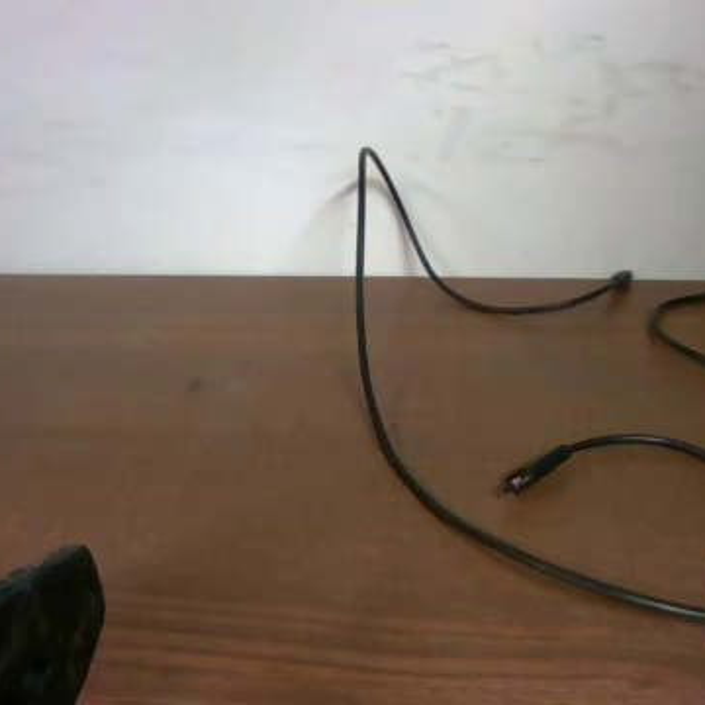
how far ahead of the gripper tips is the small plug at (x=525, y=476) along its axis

Roughly 22.5 cm.

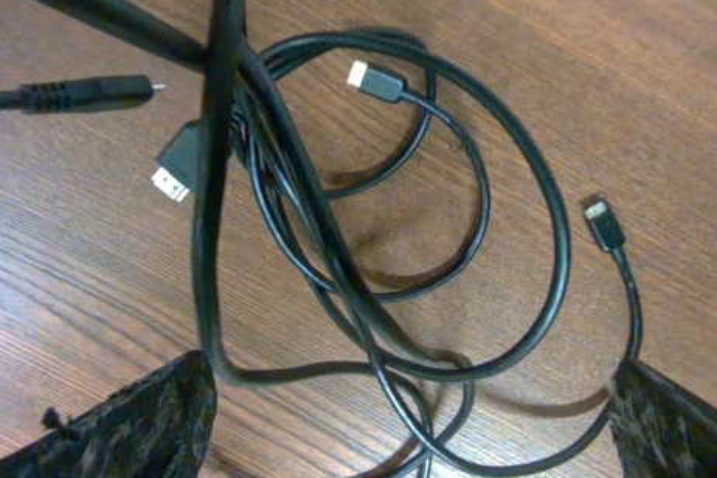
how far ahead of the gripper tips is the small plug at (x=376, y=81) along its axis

Roughly 19.9 cm.

